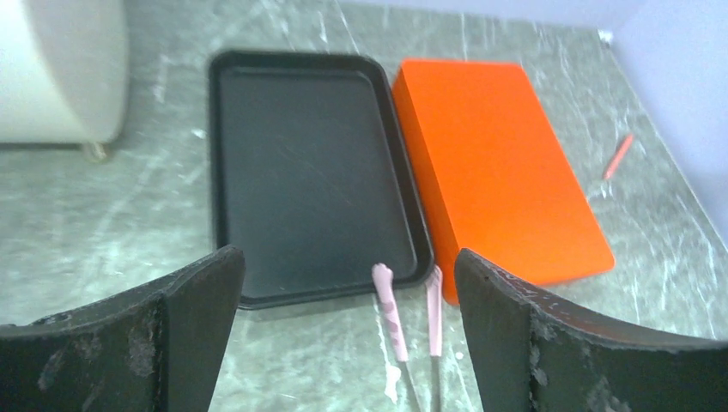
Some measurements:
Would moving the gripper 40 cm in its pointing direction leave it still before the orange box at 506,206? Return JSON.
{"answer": false}
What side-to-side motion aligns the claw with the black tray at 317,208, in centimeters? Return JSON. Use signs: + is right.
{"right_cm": -5.1}
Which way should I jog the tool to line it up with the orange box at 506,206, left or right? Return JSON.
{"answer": "right"}
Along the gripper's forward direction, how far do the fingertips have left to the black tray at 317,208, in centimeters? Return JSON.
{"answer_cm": 19.9}
